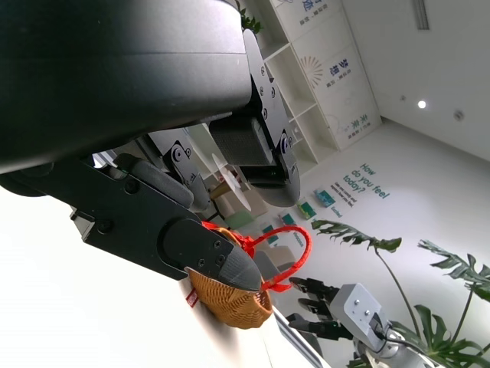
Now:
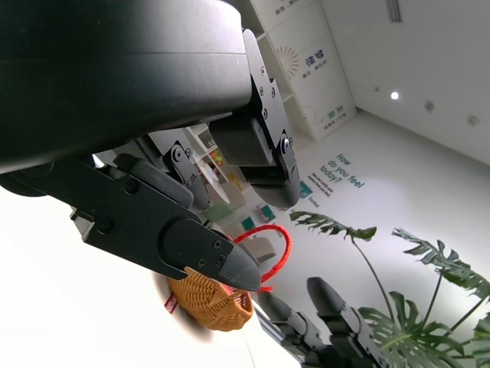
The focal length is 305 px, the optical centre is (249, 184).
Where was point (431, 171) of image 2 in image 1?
[461, 182]
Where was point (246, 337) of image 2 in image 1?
[264, 337]
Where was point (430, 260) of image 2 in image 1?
[460, 274]
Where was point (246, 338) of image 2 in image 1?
[264, 338]
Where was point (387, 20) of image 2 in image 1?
[414, 28]
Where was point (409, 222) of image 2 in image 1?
[436, 235]
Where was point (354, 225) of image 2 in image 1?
[378, 235]
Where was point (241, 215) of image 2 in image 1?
[262, 222]
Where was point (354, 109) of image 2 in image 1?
[379, 118]
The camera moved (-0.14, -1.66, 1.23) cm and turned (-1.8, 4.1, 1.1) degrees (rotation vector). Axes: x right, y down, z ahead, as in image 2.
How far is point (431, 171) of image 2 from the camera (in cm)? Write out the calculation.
In image 1: (461, 182)
Lens distortion: small
Without the rotation = (461, 182) rotated by (1.8, -4.1, -1.1) degrees = (430, 169)
Shift in y = 169 - 171 = -2 px, too small to triangulate
Depth ~ 302.0 cm
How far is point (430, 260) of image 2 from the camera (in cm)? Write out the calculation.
In image 1: (460, 274)
Lens distortion: small
Without the rotation = (460, 274) rotated by (1.8, -4.1, -1.1) degrees = (429, 256)
Shift in y = 256 - 260 = -4 px, too small to triangulate
Depth ~ 191.3 cm
